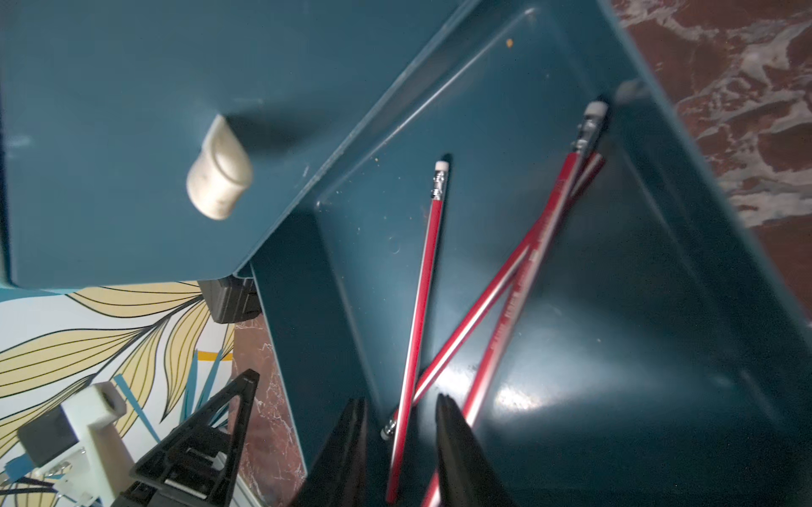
(1) Tell me the along-axis distance from the gripper's tips to the drawer at (132, 110). Answer in cm. Digits only.
Solution: 0.9
(2) Tell me the along-axis distance from the gripper's tips to the red pencil at (423, 281). Answer in cm. Digits only.
Solution: 7.3
(3) How much should the claw move across and up or down to aim at the drawer at (132, 110), in cm? Digits only. Positive means left and down.
Solution: [6.2, -8.5]
(4) Work out how much the end effector should move sideways and vertically to point at the red pencil at (423, 281). Answer in cm. Digits only. Use signs: + is left and down.
Solution: [-1.2, -0.2]
